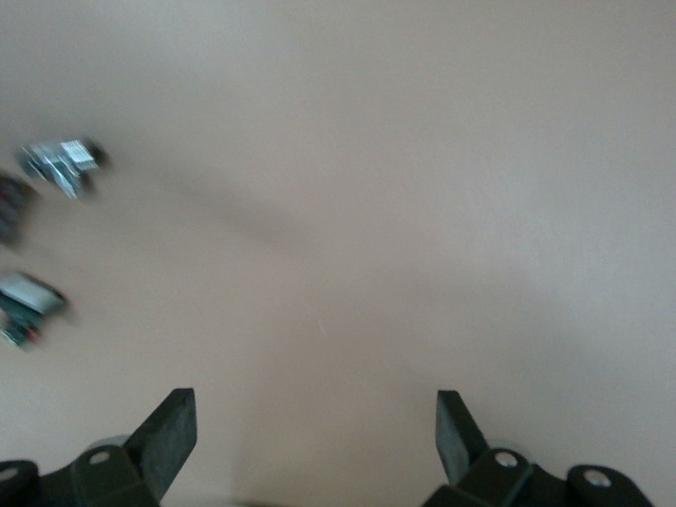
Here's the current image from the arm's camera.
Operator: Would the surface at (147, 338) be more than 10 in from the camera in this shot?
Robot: yes
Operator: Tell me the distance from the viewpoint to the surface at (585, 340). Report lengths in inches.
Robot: That's 14.9 in.
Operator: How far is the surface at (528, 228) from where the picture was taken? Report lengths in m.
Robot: Around 0.354 m.
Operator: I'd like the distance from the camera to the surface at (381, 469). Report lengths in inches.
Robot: Roughly 16.4 in.
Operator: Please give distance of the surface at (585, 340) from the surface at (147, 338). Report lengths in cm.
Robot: approx 41.1 cm
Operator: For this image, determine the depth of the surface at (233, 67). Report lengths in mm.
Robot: It's 326 mm away.
